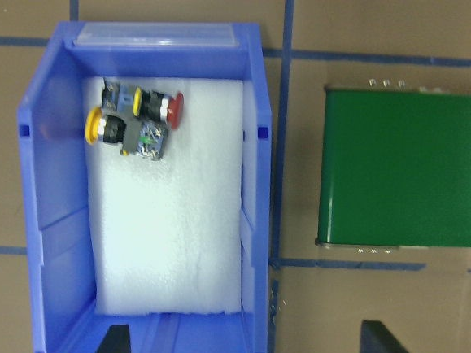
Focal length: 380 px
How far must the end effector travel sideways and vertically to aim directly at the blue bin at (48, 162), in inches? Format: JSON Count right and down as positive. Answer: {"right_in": -6.1, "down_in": -2.7}
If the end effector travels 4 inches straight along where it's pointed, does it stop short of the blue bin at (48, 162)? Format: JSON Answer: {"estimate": true}
